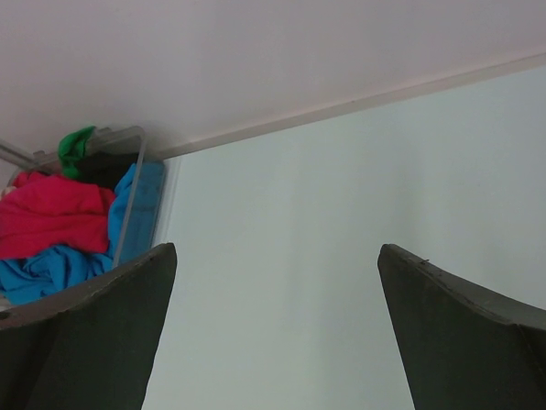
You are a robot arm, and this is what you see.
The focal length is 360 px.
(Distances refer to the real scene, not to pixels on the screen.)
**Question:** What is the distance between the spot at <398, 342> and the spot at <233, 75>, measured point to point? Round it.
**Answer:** 47 centimetres

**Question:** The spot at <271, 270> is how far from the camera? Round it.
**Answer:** 48 centimetres

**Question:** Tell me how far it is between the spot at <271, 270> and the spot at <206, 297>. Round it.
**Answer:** 11 centimetres

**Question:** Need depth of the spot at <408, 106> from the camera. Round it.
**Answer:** 48 centimetres

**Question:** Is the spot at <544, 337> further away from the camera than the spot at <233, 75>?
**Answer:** no

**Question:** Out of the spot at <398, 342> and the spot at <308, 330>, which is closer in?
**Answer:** the spot at <398, 342>

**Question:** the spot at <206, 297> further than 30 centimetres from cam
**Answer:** yes

